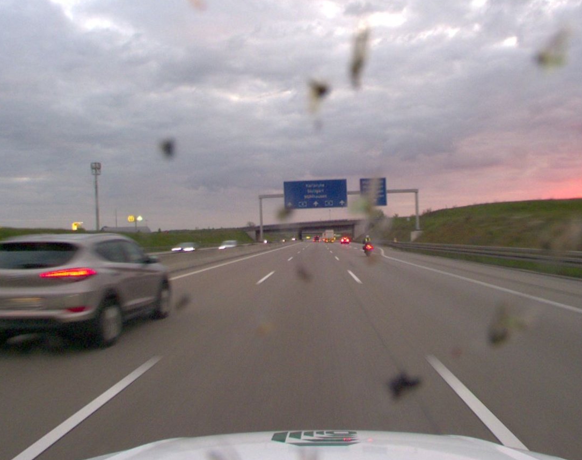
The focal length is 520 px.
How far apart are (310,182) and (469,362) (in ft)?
227

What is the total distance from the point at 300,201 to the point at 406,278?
56761mm

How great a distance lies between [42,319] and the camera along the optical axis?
5796 millimetres

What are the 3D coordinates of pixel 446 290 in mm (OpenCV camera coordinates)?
(4391, 1663, 14468)

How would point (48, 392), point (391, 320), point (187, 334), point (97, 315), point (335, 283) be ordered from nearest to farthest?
1. point (48, 392)
2. point (97, 315)
3. point (187, 334)
4. point (391, 320)
5. point (335, 283)

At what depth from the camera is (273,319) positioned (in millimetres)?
9766

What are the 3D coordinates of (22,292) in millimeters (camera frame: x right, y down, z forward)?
(-2751, 637, 5425)

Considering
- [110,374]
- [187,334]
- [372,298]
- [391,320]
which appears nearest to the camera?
[110,374]

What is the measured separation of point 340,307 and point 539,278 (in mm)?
9818

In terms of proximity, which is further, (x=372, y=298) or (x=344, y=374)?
(x=372, y=298)

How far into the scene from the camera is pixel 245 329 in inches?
344

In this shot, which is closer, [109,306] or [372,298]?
[109,306]

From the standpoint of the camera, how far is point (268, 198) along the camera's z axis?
75884mm

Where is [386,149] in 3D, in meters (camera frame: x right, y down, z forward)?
(13.57, -11.27, 73.53)

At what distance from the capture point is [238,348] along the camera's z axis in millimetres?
7260

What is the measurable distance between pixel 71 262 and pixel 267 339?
291 centimetres

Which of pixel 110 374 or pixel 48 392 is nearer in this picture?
pixel 48 392

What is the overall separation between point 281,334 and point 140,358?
227 centimetres

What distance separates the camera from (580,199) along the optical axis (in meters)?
67.6

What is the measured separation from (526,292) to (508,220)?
30.3m

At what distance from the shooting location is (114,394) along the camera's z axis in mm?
5162

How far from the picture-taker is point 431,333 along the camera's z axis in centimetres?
806

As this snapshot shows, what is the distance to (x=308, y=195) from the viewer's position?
74776 millimetres
